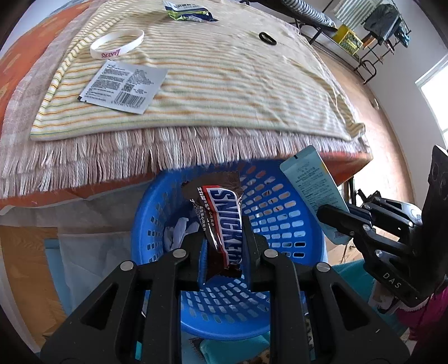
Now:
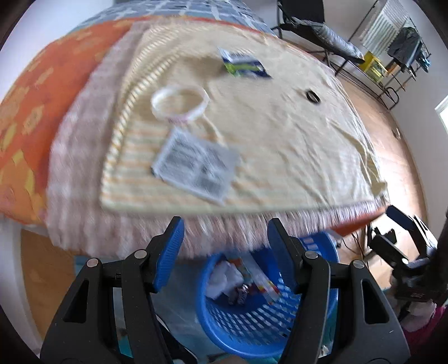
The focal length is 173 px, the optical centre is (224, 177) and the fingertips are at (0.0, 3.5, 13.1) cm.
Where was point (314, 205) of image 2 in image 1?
[267, 124]
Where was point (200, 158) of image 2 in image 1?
[126, 78]
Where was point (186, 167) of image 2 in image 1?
[110, 88]
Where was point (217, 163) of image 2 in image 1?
[142, 80]
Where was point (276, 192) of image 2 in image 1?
[212, 105]
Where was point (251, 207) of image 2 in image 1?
[177, 117]
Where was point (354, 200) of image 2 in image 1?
[325, 132]
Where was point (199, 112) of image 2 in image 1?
[133, 46]
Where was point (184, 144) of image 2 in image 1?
[113, 70]
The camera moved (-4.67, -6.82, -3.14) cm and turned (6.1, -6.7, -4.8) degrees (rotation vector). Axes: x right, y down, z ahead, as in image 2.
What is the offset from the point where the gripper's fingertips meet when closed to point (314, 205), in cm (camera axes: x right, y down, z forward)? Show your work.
Same point in image 1: (267, 124)
Lens distortion: too large to triangulate
Depth ≈ 19.9 cm
Right of the camera ≈ 11.5 cm
Down from the camera ≈ 3.7 cm
Offset = (right, down, depth) - fingertips = (11.5, 3.7, 19.9) - (0.0, 3.5, 13.1) = (11.5, 0.2, 6.8) cm
Between the fingers? no
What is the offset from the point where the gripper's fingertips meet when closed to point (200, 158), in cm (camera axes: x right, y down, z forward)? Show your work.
Same point in image 1: (126, 78)
Lens distortion: too large to triangulate
Depth ≈ 17.9 cm
Right of the camera = (x - centre x) × depth / focal length = (200 - 224) × 17.9 / 173 = -2.5 cm
Down from the camera = (y - centre y) × depth / focal length = (158 - 177) × 17.9 / 173 = -2.0 cm
Offset = (right, down, depth) - fingertips = (-2.5, -2.0, 17.9) - (0.0, 3.5, 13.1) = (-2.5, -5.5, 4.8) cm
Between the fingers? no
